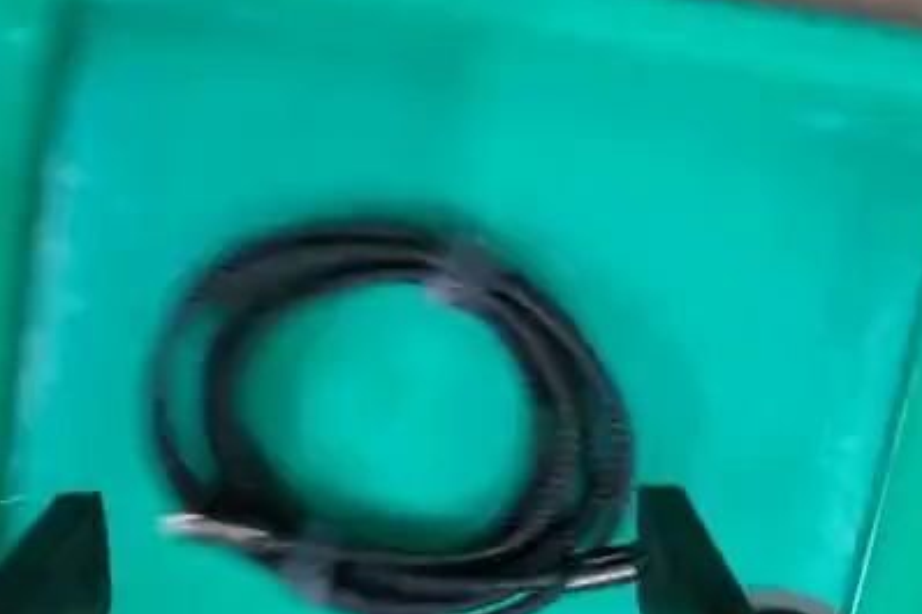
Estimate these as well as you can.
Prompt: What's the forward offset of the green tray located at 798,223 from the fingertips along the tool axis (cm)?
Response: 11.8 cm.

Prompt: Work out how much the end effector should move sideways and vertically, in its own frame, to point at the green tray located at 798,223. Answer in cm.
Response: Right by 11.9 cm and up by 2.8 cm.

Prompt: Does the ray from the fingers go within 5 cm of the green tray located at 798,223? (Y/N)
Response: N.

